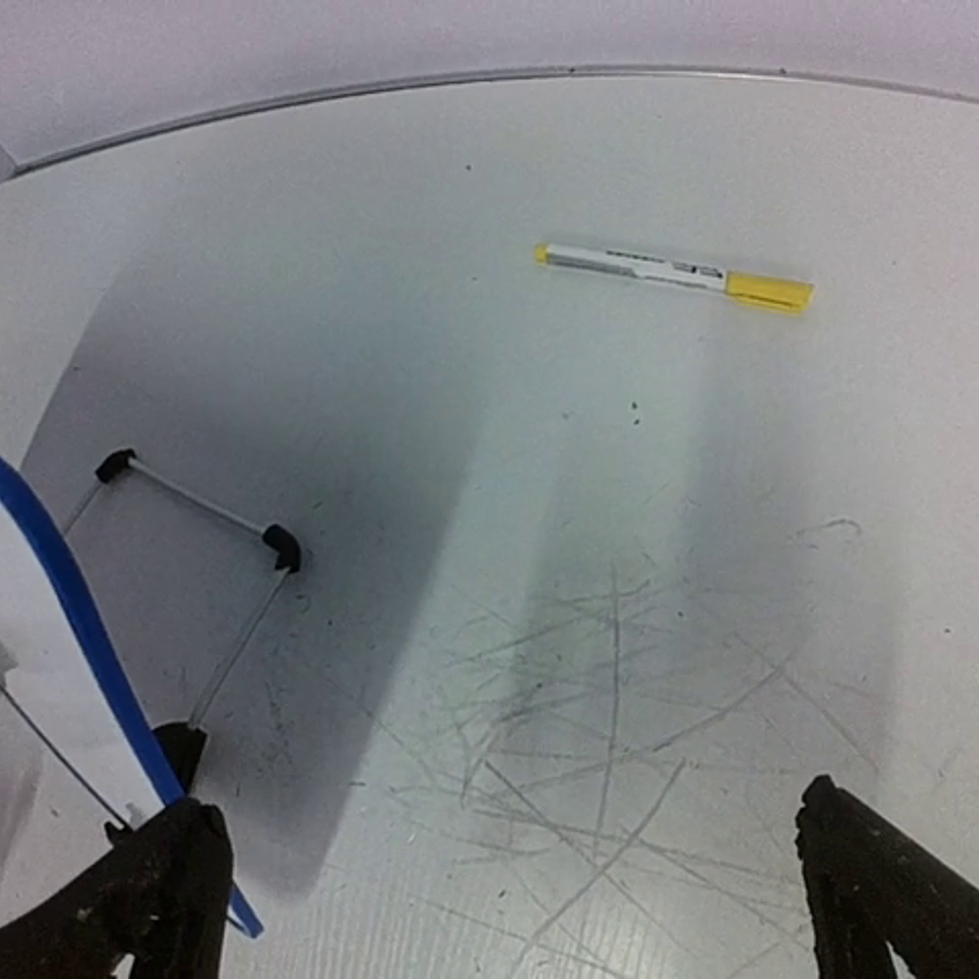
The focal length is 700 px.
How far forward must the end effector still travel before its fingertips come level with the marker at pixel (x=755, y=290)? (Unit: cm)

26cm.

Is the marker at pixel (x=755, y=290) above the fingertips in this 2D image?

Yes.

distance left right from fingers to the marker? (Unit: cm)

Right 12cm.

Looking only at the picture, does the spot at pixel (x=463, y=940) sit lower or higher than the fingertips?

Lower.

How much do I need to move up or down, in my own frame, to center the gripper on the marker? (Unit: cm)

Up 3cm.

